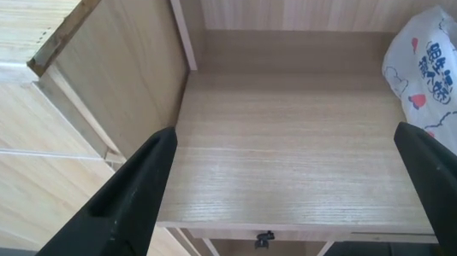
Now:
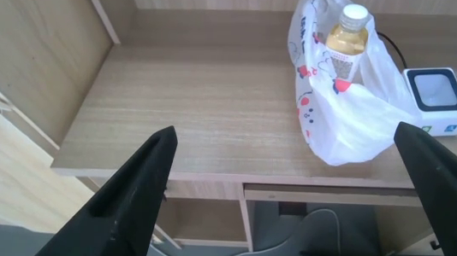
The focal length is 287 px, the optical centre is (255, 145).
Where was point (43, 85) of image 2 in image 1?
[142, 128]
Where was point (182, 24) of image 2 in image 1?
[259, 46]
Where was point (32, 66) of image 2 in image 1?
[135, 109]
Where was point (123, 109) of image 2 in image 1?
[219, 149]
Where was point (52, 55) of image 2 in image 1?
[149, 93]
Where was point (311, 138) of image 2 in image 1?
hidden
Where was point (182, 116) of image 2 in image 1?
[287, 156]
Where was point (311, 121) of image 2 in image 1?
hidden
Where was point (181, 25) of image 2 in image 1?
[258, 47]
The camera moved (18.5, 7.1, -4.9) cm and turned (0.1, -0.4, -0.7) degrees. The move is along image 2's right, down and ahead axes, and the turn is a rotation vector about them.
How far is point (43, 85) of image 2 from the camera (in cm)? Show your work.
Same point in image 1: (142, 128)
Lens distortion: small
Corrected for the turn = (142, 128) rotated by (-0.1, 0.4, 0.7) degrees = (145, 127)
Disparity in x = 145 - 43 = 102 px
Pixels from centre = 145 - 255 = -110 px
Depth = (focal length × move right - pixels from centre × move ahead) / disparity = (287 × 18.5 - (-110) × (-4.9)) / 102 = (5309.5 - 539) / 102 = 4770.5 / 102 = 46.8 cm
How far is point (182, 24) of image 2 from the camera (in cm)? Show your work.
Same point in image 1: (259, 46)
Lens distortion: small
Corrected for the turn = (259, 46) rotated by (-0.1, 0.4, 0.7) degrees = (262, 47)
Disparity in x = 262 - 182 = 80 px
Pixels from centre = 262 - 255 = 7 px
Depth = (focal length × move right - pixels from centre × move ahead) / disparity = (287 × 18.5 - 7 × (-4.9)) / 80 = (5309.5 - (-34.3)) / 80 = 5343.8 / 80 = 66.8 cm
